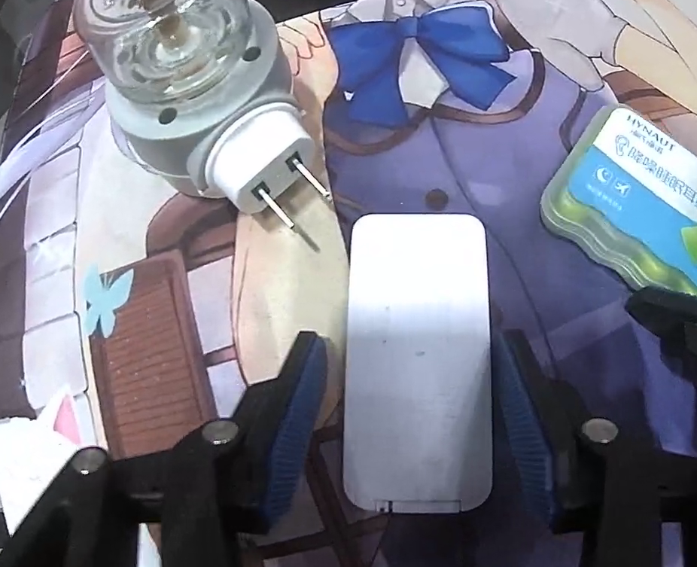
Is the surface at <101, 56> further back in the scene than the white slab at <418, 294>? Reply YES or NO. NO
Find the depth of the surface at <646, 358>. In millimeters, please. 118
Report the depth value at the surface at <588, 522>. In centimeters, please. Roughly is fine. 6
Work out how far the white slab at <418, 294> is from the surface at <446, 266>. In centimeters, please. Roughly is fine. 1
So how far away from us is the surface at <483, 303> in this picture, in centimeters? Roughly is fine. 12
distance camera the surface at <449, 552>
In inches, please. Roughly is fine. 4
